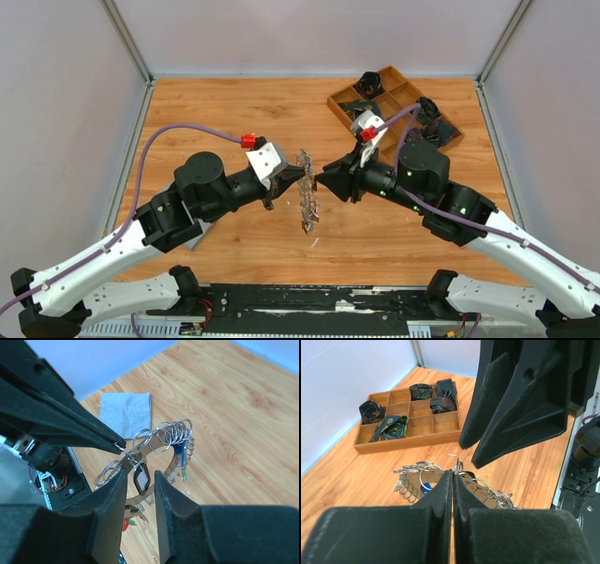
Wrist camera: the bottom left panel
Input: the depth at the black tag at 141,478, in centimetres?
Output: about 17.0 centimetres
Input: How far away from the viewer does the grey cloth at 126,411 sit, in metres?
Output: about 0.584 metres
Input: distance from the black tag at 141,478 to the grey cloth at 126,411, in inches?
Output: about 17.6 inches
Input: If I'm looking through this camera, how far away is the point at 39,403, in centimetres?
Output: about 12.3 centimetres
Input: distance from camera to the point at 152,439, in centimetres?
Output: about 17.0 centimetres
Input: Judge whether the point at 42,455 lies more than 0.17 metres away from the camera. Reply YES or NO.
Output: YES
